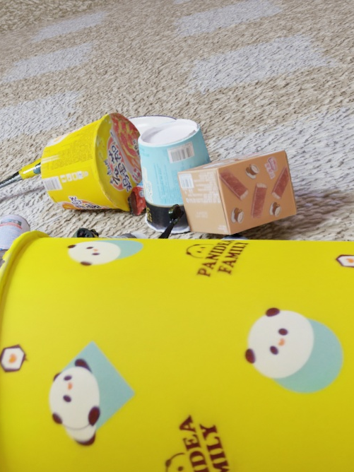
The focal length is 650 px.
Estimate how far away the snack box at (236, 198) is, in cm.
76.2
